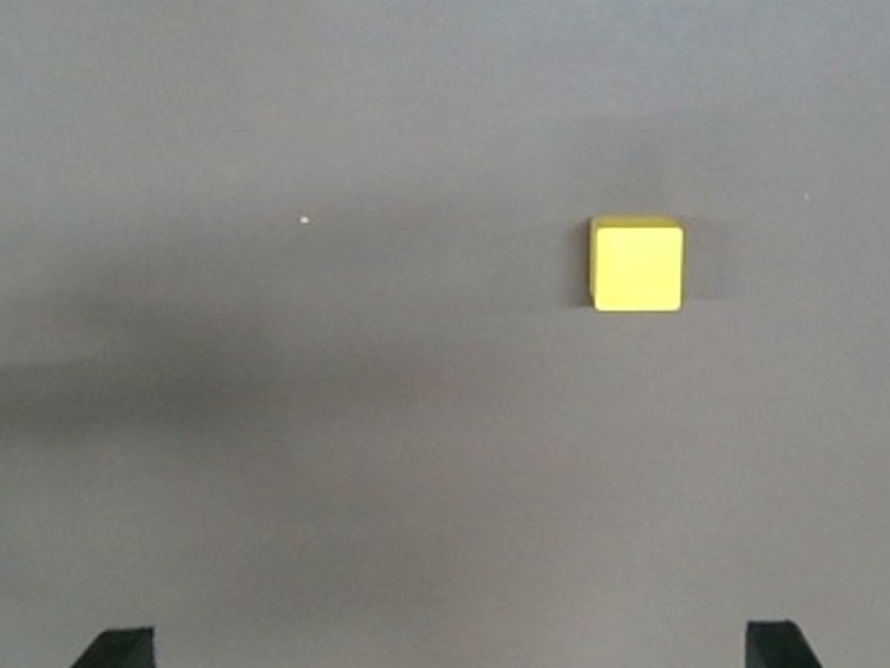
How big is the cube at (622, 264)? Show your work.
Real size ≈ 5.5 cm
Opposite edges: (588, 264), (684, 264)
Apparent size = 684 - 588 = 96 px
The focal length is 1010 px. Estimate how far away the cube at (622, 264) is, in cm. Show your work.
Depth = focal length · real size / apparent size = 1010 · 5.5 / 96 = 57.9 cm
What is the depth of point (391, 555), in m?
0.68
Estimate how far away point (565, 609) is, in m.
0.69
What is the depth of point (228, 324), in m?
0.64
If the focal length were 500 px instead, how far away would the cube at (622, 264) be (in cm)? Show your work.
Depth = focal length · real size / apparent size = 500 · 5.5 / 96 = 28.6 cm
